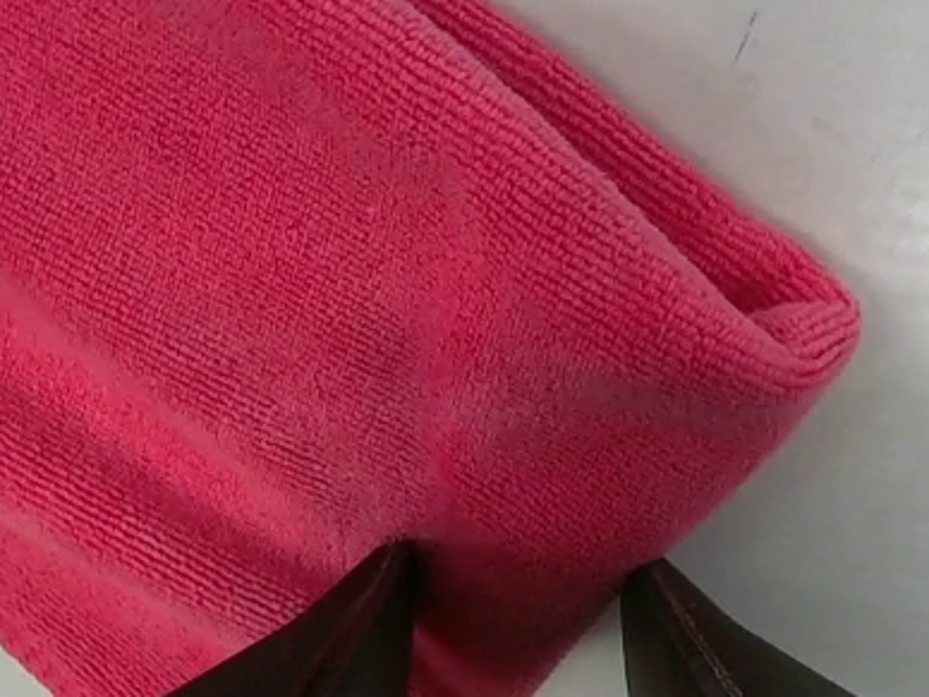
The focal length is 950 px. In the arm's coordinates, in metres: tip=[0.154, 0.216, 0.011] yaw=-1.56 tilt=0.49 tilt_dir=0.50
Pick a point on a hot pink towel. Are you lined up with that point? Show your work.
Hot pink towel: pixel (195, 257)
Going straight down, the gripper lands at: (515, 571)
Offset right in the image ≈ -0.046 m
Offset up in the image ≈ 0.048 m
Image right, in the arm's axes = (cos(yaw), sin(yaw)) = (cos(-1.56), sin(-1.56)) = (0.011, -1.000)
Image up, in the arm's axes = (-sin(yaw), cos(yaw)) = (1.000, 0.011)
Move = offset right * image right + offset up * image up = -0.046 * (0.011, -1.000) + 0.048 * (1.000, 0.011) = (0.047, 0.047) m
Target = tip + move = (0.154, 0.216) + (0.047, 0.047) = (0.201, 0.263) m
Length of the move = sqrt(0.047^2 + 0.047^2) = 0.066 m
Lined up (within 0.02 m)? 0.066 >= 0.02, so no
